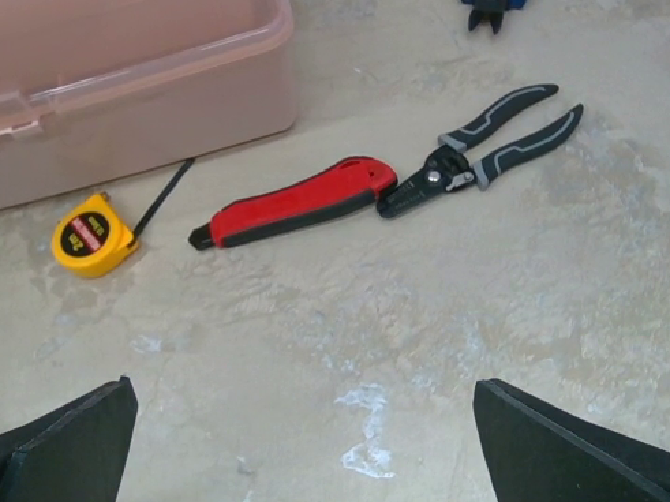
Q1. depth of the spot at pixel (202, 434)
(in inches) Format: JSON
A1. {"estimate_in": 15.2}

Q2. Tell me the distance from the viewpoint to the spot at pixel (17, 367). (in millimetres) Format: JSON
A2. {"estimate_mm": 424}

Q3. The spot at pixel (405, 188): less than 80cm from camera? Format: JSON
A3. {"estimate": true}

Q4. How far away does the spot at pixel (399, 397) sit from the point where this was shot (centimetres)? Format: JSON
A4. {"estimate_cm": 38.4}

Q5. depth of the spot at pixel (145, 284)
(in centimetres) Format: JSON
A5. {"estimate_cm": 44.3}

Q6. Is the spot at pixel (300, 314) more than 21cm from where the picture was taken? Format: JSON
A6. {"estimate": true}

